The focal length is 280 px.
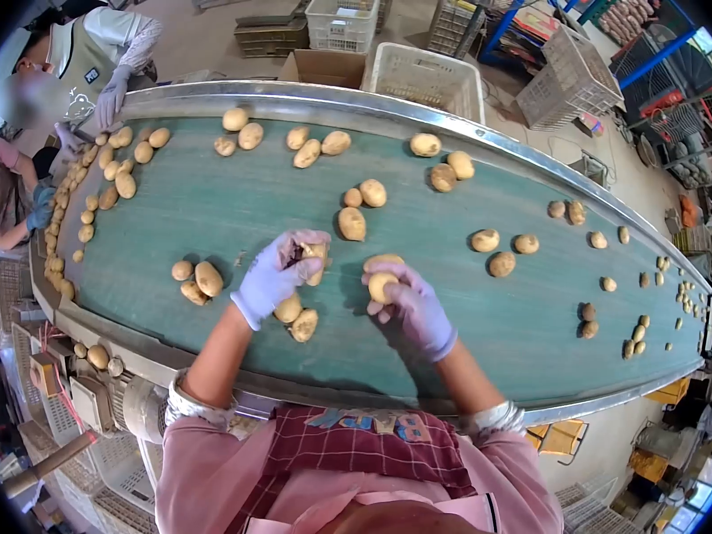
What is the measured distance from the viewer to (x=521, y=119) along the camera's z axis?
5.438ft

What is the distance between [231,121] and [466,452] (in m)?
0.623

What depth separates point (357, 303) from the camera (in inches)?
18.12

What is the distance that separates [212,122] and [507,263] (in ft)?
2.134

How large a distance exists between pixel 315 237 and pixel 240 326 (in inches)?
5.80

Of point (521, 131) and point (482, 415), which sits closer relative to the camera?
point (482, 415)

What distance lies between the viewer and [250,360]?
0.433 m

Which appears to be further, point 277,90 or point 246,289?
point 277,90

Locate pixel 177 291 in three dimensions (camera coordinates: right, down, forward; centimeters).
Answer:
(-33.1, 4.5, 43.2)

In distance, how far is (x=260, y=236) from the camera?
452mm

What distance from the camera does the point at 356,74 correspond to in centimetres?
82.3

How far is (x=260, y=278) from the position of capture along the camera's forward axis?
1.057ft

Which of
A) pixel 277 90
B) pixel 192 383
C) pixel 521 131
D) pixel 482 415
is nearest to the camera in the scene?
pixel 192 383

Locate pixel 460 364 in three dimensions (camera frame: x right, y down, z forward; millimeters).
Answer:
(145, 136, 350)

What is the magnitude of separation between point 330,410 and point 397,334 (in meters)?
0.185

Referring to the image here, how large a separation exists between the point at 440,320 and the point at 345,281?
174mm

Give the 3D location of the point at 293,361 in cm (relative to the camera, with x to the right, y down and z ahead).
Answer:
(-10.8, 16.2, 44.3)

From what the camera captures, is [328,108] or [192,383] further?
[328,108]

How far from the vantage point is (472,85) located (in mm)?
752

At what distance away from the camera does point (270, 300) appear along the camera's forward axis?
0.327 m

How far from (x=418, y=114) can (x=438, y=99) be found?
70.3 cm

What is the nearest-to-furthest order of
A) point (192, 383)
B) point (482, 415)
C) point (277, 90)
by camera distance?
point (192, 383) → point (482, 415) → point (277, 90)

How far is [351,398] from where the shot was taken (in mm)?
437
